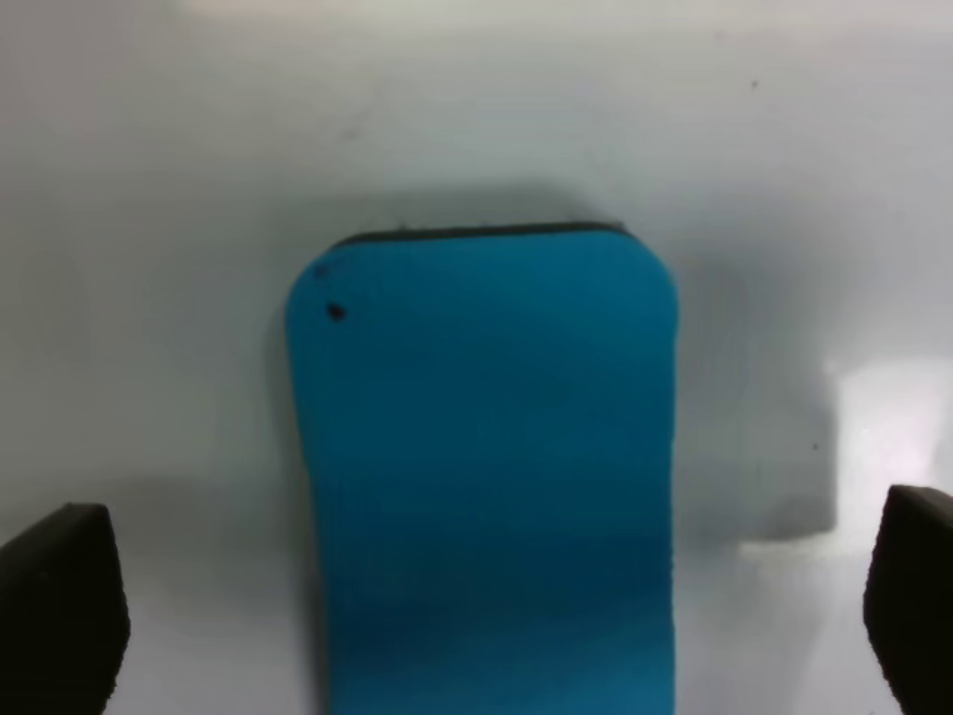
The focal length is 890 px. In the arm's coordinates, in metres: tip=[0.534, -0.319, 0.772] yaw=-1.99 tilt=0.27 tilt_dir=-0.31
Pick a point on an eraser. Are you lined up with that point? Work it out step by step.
Eraser: pixel (486, 475)
Where the gripper would land: (507, 560)
Error right in the picture ≈ -0.003 m
Error up in the picture ≈ 0.013 m
Picture right, in the arm's axes = (cos(yaw), sin(yaw)) = (cos(-1.99), sin(-1.99)) = (-0.407, -0.913)
Picture up, in the arm's axes = (-sin(yaw), cos(yaw)) = (0.913, -0.407)
Move = error right × picture right + error up × picture up = -0.003 × (-0.407, -0.913) + 0.013 × (0.913, -0.407) = (0.013, -0.003) m
New position = tip + move = (0.534, -0.319) + (0.013, -0.003) = (0.547, -0.322) m
Length of the move = √(0.013² + (-0.003)²) = 0.013 m
Lined up (within 0.02 m)? 0.013 < 0.02, so yes
